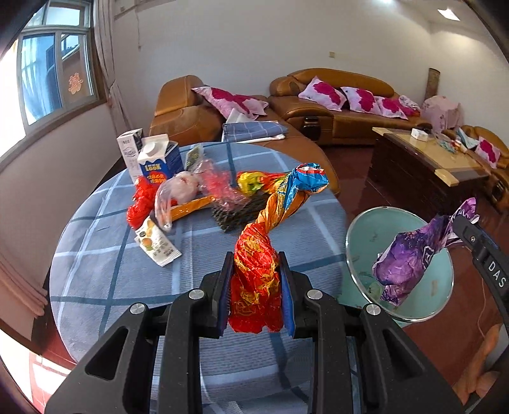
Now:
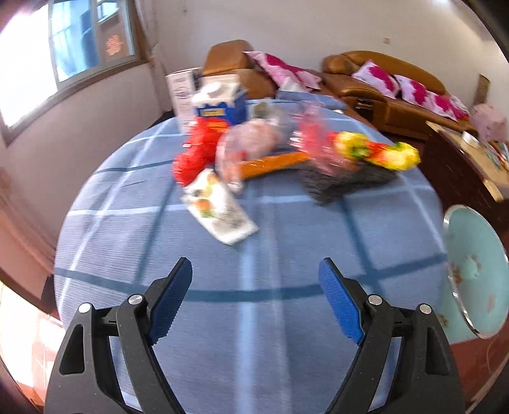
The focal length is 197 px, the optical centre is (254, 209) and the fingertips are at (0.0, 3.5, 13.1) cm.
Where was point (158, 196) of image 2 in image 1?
[119, 238]
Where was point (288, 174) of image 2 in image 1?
[205, 212]
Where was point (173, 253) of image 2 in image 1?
[131, 276]
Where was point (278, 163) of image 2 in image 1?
[197, 206]
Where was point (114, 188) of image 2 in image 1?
[88, 233]
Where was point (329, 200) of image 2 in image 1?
[231, 228]
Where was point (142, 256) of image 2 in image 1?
[112, 280]
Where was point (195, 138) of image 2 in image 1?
[139, 193]
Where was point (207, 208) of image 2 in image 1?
[149, 244]
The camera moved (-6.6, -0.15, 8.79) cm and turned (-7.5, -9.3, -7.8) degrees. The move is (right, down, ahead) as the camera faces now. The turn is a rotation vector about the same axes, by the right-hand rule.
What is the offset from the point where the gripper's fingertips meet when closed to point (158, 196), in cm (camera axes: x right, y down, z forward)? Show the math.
Same point in image 1: (119, 238)
Lens distortion: too large to triangulate
Depth: about 23.2 cm
Right of the camera: about -12.4 cm
Down from the camera: about -1.6 cm
From the fingertips = (right, down, depth) - fingertips = (-12.4, -1.6, 23.2) - (0.0, 3.5, 13.1) = (-12.4, -5.1, 10.1) cm
Between the fingers? no
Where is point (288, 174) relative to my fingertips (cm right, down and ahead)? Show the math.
Same point in image 1: (205, 212)
Lens distortion: small
Without the rotation = (205, 212) rotated by (7.5, 9.3, 7.8) degrees = (239, 182)
Shift in x = 239 - 288 = -49 px
Pixels from centre = 239 - 254 = -15 px
Depth = (focal length * move right - pixels from centre * move ahead) / shift = (197 * (-6.6) - (-15) * 8.79) / (-49) = (-1300.2 - (-131.85)) / (-49) = -1168.35 / (-49) = 23.8 cm
Right of the camera = (x - centre x) * depth / focal length = (288 - 254) * 23.8 / 197 = 4.1 cm
Down from the camera = (y - centre y) * depth / focal length = (174 - 209) * 23.8 / 197 = -4.2 cm
From the fingertips = (right, down, depth) - fingertips = (4.1, -4.2, 23.8) - (0.0, 3.5, 13.1) = (4.1, -7.7, 10.7) cm
Between the fingers? no
